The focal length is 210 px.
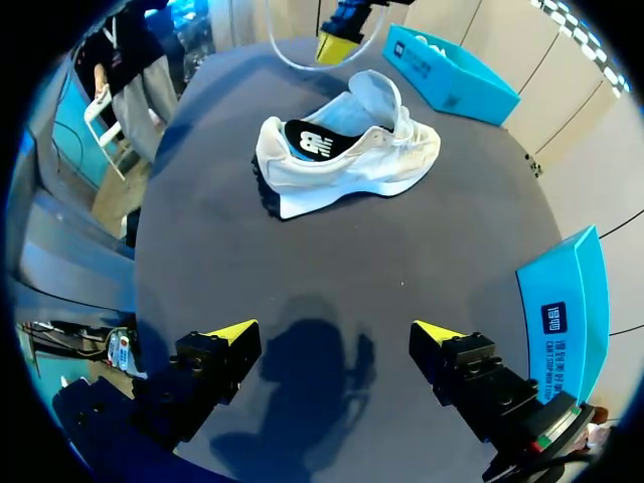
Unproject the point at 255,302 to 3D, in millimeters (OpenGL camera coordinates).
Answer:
(-98, -66, -236)

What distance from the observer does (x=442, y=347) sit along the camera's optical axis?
0.074m

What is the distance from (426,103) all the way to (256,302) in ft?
1.849

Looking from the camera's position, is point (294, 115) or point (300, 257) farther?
point (294, 115)

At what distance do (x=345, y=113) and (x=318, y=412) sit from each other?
366 millimetres

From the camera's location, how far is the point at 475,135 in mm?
395

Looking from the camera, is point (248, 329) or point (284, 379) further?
point (284, 379)

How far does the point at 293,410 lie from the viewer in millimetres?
199

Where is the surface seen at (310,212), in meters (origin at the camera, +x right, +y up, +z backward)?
(-0.035, 0.046, -0.279)

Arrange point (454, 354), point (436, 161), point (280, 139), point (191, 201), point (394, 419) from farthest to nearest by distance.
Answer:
point (436, 161), point (191, 201), point (394, 419), point (280, 139), point (454, 354)

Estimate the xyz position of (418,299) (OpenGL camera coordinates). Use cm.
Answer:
(10.7, -6.8, -25.7)

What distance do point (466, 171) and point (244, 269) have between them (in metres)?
0.423

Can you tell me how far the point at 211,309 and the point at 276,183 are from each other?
0.570 ft

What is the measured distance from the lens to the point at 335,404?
206 millimetres

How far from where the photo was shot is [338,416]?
20.1 cm

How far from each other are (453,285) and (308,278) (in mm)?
203

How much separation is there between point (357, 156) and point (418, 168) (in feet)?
0.388

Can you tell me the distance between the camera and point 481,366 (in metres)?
0.059

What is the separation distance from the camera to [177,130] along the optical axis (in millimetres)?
313

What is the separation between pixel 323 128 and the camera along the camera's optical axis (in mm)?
224

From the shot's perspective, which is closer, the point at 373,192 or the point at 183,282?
the point at 183,282

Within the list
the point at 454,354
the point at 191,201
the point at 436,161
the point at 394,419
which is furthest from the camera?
the point at 436,161

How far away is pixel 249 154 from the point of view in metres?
0.301
